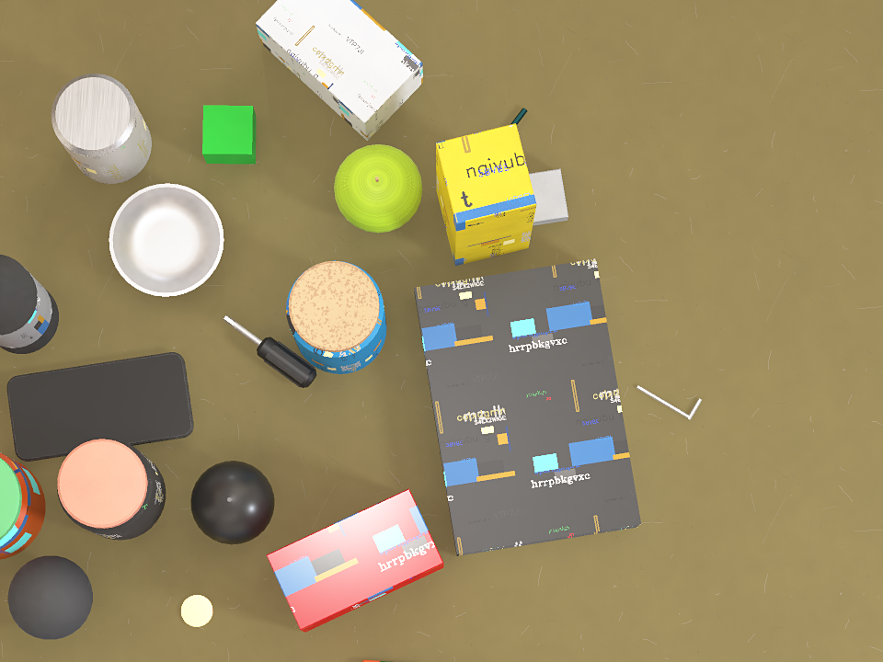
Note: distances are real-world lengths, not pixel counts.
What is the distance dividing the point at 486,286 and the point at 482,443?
127 mm

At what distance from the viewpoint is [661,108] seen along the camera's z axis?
217.8cm

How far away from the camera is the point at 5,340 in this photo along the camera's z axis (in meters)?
2.067

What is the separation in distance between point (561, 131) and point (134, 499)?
1.555 feet

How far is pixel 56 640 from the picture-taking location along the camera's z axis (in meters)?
2.119

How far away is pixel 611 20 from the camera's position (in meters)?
2.188

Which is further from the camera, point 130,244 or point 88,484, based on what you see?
point 130,244

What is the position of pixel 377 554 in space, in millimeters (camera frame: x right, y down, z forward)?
(-50, 174, 2051)

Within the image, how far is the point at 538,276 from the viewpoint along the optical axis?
2.127 metres

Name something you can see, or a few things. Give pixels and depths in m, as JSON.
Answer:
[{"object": "jar", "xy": [111, 489], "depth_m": 2.009}, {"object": "ball", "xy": [50, 598], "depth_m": 2.058}]

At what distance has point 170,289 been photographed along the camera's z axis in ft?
7.032

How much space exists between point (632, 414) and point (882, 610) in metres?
0.255

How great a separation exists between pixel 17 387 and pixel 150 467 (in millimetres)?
164

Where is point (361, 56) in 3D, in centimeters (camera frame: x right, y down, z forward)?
(-6.4, -22.0, 211.2)

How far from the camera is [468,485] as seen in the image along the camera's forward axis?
2.105 metres

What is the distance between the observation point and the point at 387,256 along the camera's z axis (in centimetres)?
216.1

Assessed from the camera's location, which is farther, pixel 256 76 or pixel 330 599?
pixel 256 76
